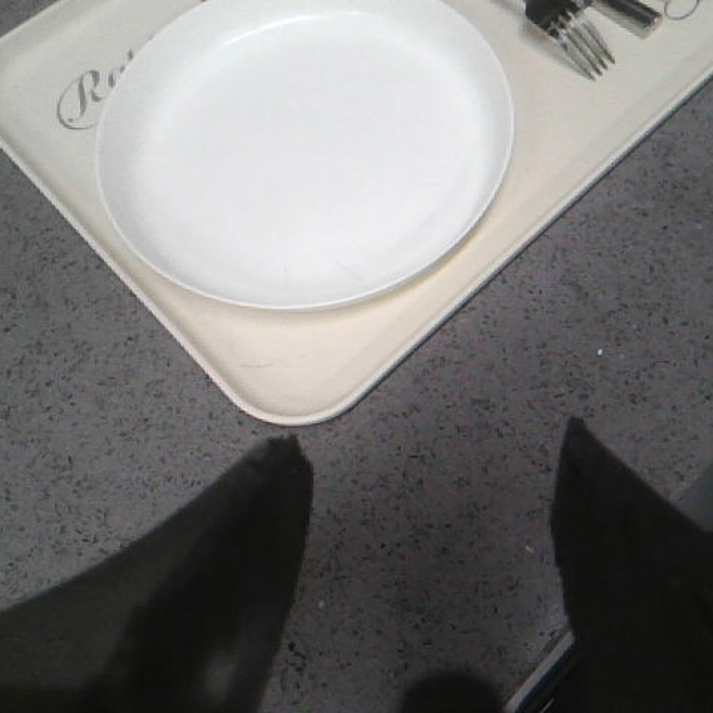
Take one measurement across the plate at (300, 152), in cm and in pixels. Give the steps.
Physical size: about 18.1 cm
Opposite edges: (97, 154), (508, 154)
Size in pixels = 508 - 97 = 411 px
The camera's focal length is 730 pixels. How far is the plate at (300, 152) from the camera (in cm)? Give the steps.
Depth = focal length * physical size / size in pixels = 730 * 18.1 / 411 = 32.1 cm
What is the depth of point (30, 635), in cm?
6.6
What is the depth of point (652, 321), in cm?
29.7
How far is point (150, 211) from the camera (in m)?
0.32
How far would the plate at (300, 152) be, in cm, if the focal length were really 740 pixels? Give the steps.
Depth = focal length * physical size / size in pixels = 740 * 18.1 / 411 = 32.6 cm
